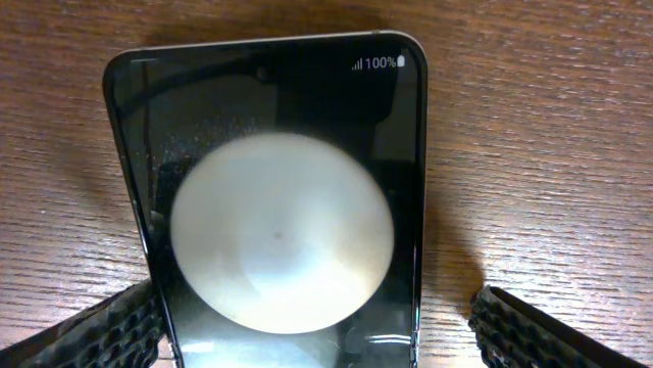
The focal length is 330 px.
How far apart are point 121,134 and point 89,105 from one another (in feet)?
0.056

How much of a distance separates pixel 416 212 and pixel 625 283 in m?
0.073

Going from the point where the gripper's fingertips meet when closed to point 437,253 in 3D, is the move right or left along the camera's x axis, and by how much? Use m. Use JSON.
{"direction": "right", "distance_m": 0.032}

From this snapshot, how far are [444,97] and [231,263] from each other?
0.211ft

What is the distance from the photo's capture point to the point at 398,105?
71 mm

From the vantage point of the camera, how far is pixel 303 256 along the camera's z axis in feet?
0.245

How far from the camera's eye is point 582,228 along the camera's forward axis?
0.300 feet

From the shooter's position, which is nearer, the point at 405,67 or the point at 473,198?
the point at 405,67

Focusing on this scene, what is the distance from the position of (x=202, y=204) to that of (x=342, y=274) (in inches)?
1.38

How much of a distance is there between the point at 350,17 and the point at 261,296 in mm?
68

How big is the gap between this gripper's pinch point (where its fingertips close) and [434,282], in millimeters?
33

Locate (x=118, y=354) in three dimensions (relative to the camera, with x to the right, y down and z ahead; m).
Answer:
(-0.048, 0.039, 0.076)

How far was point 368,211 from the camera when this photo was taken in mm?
74

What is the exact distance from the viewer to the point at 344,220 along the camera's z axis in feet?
0.240

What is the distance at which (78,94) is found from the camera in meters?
0.080

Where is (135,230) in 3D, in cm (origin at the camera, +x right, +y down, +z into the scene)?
(-5.3, 1.3, 9.1)

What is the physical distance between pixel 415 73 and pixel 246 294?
63 millimetres

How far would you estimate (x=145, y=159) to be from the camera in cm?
7.4

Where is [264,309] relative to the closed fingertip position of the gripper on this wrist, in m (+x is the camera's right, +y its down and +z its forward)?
(-0.014, -0.004, -0.016)

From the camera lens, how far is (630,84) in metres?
0.080

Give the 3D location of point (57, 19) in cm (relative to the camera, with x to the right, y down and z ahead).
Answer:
(-6.2, -3.8, 7.5)

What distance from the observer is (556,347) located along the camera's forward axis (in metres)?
0.066
